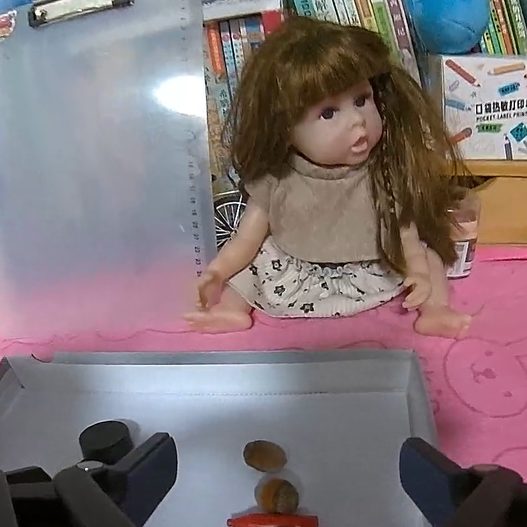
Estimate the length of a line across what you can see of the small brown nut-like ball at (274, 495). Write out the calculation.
Actual span ≈ 2.2 cm
Edges: (255, 495), (298, 495)
Apparent span = 298 − 255 = 43 px
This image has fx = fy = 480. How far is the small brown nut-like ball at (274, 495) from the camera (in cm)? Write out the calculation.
Distance from the camera = focal length × actual span ÷ apparent span = 480 × 2.2 ÷ 43 = 24.6 cm
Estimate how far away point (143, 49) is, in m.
0.339
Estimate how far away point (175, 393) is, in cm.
30.7
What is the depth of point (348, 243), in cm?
35.5
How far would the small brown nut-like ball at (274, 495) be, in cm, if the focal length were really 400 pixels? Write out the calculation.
Distance from the camera = focal length × actual span ÷ apparent span = 400 × 2.2 ÷ 43 = 20.5 cm
